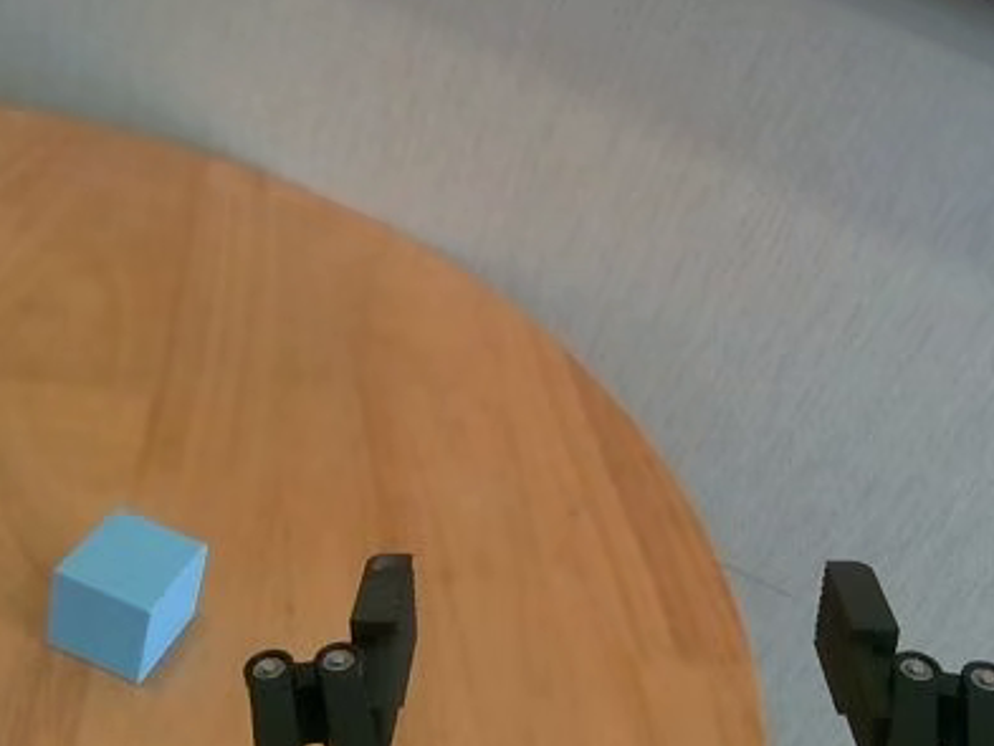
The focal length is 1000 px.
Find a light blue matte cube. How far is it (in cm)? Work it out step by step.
Position in the image: (125, 598)
Edges: (94, 661), (154, 525)
Size in the image = √((154 − 94)² + (661 − 525)²) = 149 px
Actual size ≈ 4.0 cm
Distance = focal length × actual size ÷ size in the image = 1000 × 4.0 ÷ 149 = 26.8 cm
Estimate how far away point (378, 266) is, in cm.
53.8
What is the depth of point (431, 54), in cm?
54.1
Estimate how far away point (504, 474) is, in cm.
42.1
